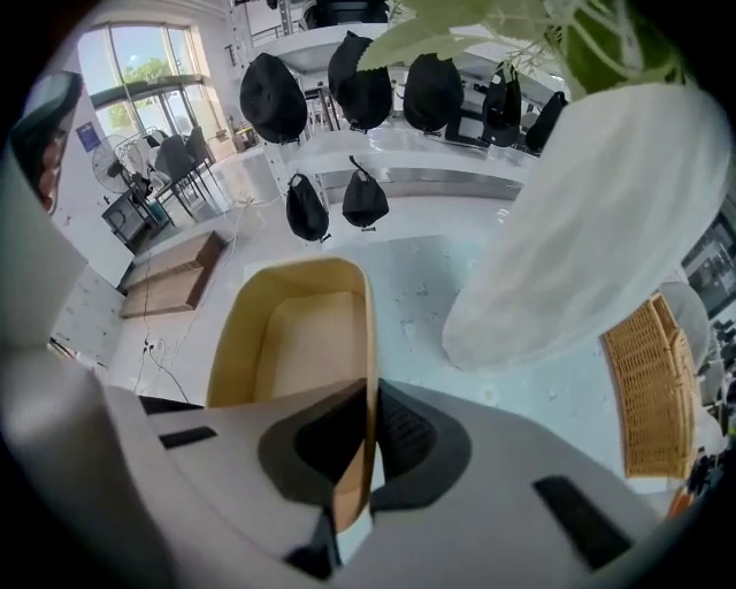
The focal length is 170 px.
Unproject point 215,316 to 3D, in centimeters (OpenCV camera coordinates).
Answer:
(-104.6, 15.1, 92.2)

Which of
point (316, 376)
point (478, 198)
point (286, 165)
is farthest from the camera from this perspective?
point (478, 198)

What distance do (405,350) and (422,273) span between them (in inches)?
3.57

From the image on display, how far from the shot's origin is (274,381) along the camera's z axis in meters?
0.133

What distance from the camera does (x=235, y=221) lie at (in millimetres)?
1159

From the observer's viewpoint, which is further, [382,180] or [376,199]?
[382,180]

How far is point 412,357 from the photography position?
15.6 centimetres

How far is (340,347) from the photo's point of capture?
14.0cm

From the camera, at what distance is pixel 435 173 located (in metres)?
1.116

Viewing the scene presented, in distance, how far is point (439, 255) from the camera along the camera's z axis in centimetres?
20.6

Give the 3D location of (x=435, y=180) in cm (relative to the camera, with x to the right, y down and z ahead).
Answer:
(48.4, -88.0, 115.3)

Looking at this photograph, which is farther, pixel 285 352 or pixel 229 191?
pixel 229 191

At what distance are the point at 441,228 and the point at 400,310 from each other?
3.437 feet

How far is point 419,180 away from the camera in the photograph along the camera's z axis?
115.0 centimetres

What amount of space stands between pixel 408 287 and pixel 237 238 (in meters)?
1.716

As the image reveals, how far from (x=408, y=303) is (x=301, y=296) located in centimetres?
10.8

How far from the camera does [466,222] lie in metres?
1.072
